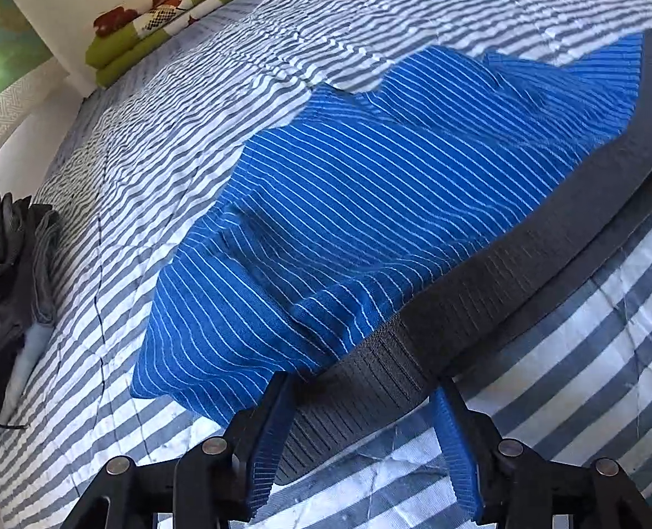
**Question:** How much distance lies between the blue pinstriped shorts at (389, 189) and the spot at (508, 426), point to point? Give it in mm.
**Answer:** 121 mm

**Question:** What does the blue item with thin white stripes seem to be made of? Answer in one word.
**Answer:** Fabric

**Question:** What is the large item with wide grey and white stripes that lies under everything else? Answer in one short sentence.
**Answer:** It is a striped quilt or bed cover.

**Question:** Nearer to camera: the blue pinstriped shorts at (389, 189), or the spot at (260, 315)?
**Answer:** The spot at (260, 315)

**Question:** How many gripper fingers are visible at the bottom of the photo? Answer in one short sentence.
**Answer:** There are two gripper fingers.

